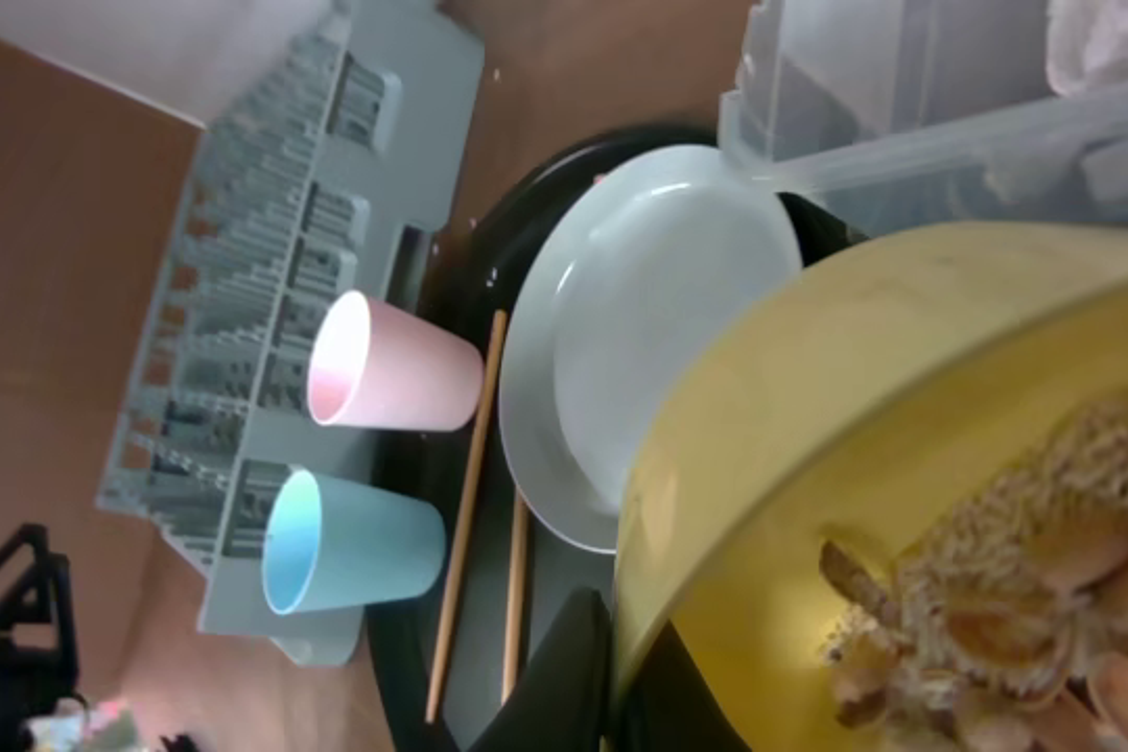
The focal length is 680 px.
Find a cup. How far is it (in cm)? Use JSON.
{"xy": [356, 535], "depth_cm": 36.2}
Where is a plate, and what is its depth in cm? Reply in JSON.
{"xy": [671, 249], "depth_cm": 32.8}
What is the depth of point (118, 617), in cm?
93.0
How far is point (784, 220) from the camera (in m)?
0.270
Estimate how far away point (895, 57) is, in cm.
24.2
